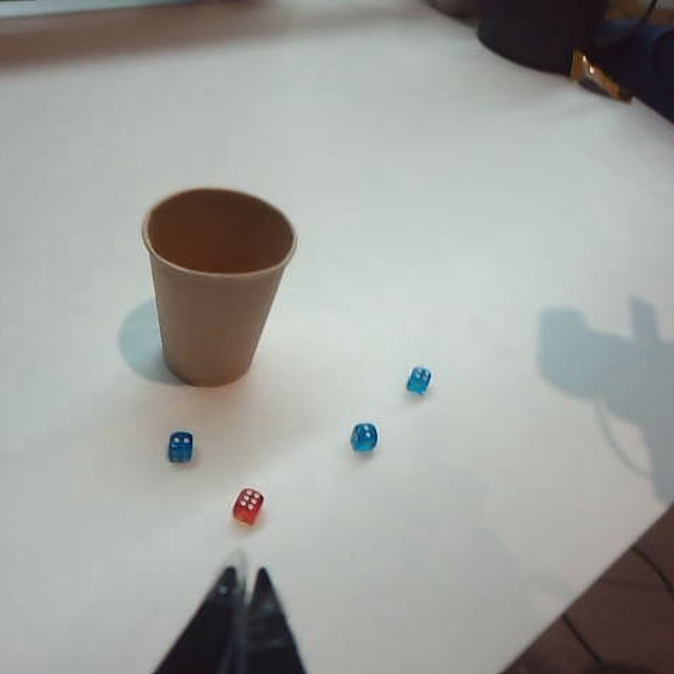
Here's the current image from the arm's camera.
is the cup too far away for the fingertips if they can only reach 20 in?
no
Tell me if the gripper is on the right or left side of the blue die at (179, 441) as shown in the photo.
right
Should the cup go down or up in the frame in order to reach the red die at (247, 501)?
down
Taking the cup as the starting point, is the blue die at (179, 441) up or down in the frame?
down
